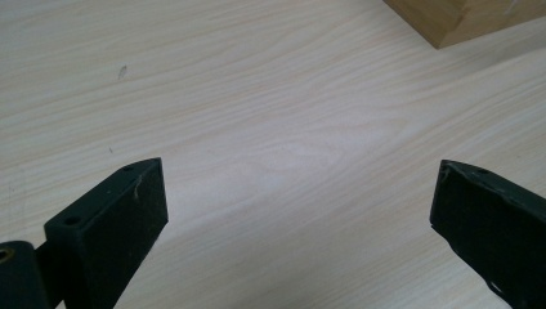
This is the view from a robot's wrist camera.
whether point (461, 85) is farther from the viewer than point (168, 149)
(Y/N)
Y.
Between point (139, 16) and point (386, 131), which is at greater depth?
Point (139, 16).
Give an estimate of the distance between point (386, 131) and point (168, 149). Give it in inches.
6.3 in.
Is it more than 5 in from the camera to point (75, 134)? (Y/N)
Y.
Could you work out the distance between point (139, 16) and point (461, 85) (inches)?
12.2 in.
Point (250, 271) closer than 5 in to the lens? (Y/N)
N.
